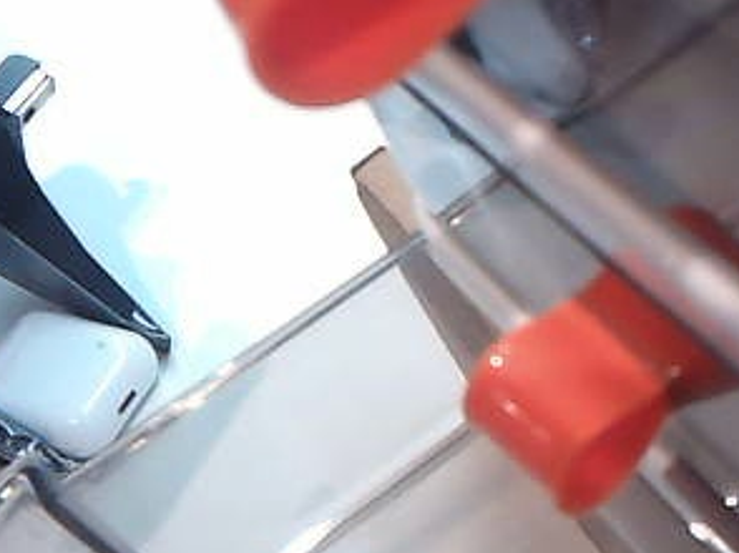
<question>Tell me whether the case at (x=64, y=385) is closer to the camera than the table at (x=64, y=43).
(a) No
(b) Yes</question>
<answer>b</answer>
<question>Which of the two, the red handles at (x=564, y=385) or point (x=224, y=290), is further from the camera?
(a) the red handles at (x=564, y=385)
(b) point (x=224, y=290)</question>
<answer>b</answer>
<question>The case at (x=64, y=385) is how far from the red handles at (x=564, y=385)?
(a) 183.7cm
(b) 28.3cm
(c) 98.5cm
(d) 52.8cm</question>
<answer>b</answer>
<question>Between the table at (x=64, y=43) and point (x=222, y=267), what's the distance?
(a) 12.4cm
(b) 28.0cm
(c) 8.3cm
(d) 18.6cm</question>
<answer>d</answer>
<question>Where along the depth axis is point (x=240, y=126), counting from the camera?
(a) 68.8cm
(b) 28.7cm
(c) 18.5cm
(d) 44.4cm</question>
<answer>d</answer>
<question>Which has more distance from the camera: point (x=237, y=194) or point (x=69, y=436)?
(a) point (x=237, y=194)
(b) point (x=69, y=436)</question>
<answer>a</answer>
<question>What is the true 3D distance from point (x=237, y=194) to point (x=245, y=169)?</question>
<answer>1.3cm</answer>
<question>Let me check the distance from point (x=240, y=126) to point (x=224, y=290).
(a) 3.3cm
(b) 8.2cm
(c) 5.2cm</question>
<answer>b</answer>
